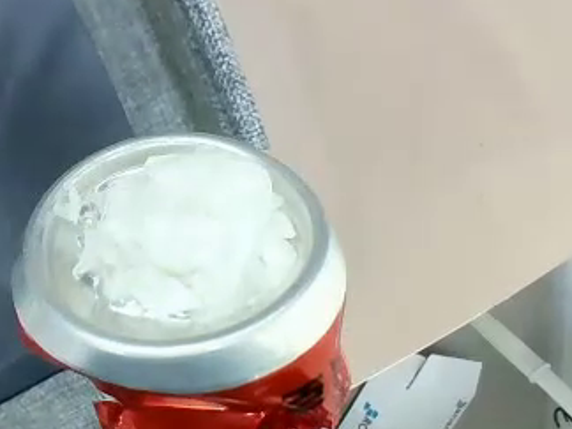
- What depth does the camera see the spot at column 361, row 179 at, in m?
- 0.342 meters.
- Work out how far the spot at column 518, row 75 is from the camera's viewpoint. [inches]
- 14.3 inches.
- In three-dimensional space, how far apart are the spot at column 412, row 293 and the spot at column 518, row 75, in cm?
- 14.9 centimeters.
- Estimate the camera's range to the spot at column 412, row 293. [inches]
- 15.5 inches.
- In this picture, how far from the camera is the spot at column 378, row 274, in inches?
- 14.7 inches.
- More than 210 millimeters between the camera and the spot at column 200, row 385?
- No.
